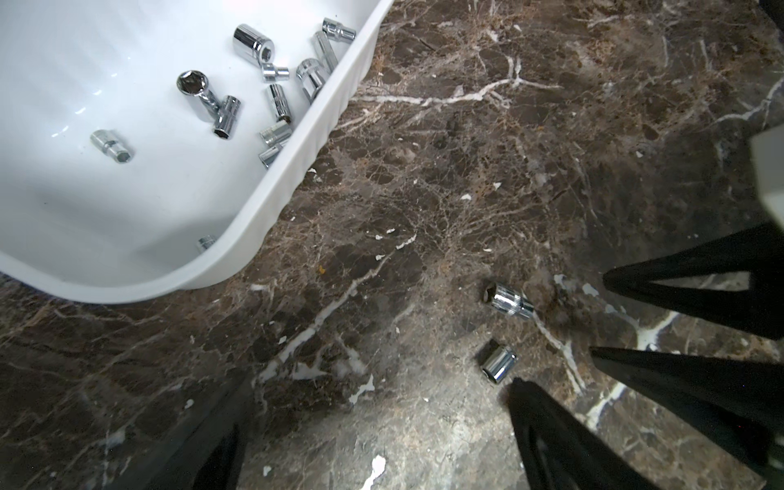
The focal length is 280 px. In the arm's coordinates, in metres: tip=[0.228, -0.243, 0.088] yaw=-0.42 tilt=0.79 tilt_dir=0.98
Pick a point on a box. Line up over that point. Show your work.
Box: at (128, 203)
Going straight down, the gripper lands at: (364, 365)
Offset right in the picture ≈ -0.145 m
Offset up in the picture ≈ 0.089 m
Picture right, in the arm's axes = (cos(yaw), sin(yaw)) = (cos(-0.42), sin(-0.42)) = (0.913, -0.408)
Picture up, in the arm's axes = (-sin(yaw), cos(yaw)) = (0.408, 0.913)
Move = offset right * picture right + offset up * picture up = -0.145 * (0.913, -0.408) + 0.089 * (0.408, 0.913) = (-0.096, 0.140) m
New position = tip + move = (0.228, -0.243) + (-0.096, 0.140) = (0.132, -0.103) m
Length of the move = sqrt((-0.096)^2 + 0.140^2) = 0.170 m
Lined up before the move (within 0.02 m)? 0.170 >= 0.02, so no
